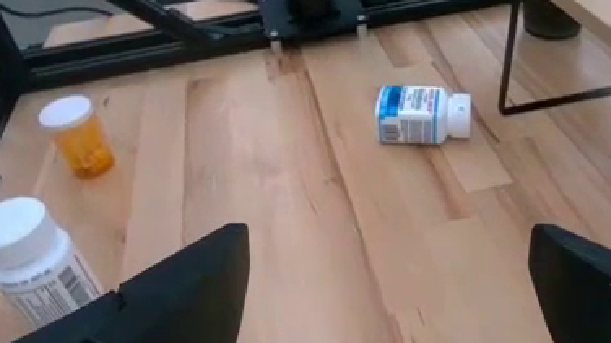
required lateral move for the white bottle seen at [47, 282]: left
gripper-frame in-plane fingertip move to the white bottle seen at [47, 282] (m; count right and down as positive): (-0.195, 0.132)
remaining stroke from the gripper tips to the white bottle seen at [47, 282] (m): 0.180
